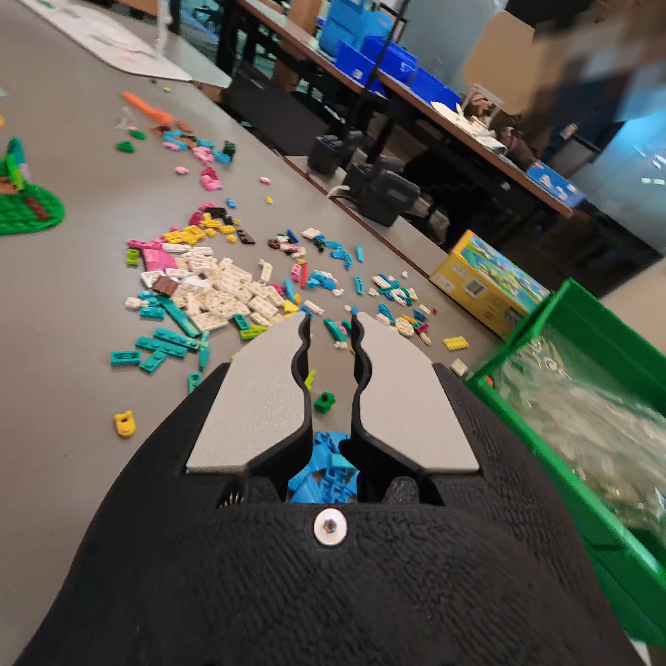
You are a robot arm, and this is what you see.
Query: Any idea how far the green base plate at x=28, y=212 is from the green bin at x=562, y=414, in millimeters? Digits only.
Result: 493
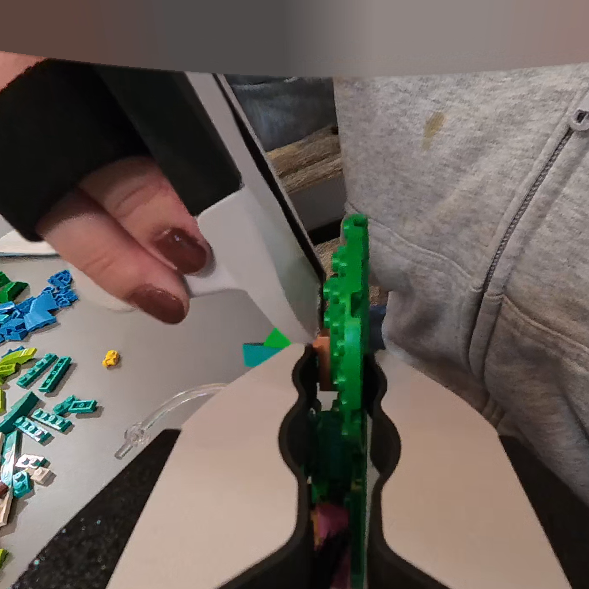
Query: Any idea how far the grey table at x=166, y=338 is from the small brown brick at x=323, y=361, in millimeters? Digits only.
Result: 241
